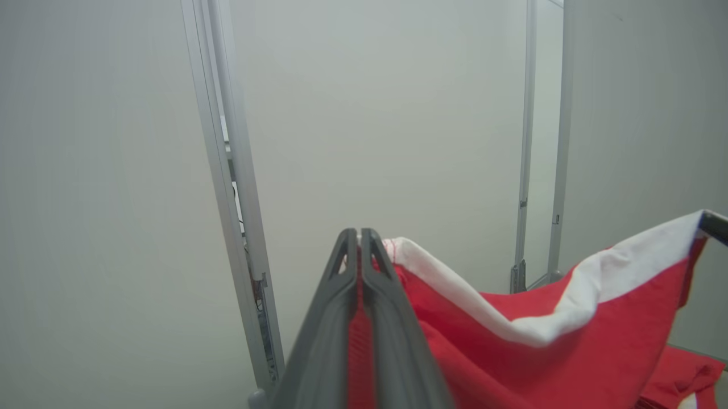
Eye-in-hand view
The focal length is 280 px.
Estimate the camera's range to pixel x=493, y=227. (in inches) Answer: 40.4 in
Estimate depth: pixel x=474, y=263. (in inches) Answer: 38.8 in
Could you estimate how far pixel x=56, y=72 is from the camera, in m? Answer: 0.353 m
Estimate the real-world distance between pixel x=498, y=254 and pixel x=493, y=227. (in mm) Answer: 122 mm
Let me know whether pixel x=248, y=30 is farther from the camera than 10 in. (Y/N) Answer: Y
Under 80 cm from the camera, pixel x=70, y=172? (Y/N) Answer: Y
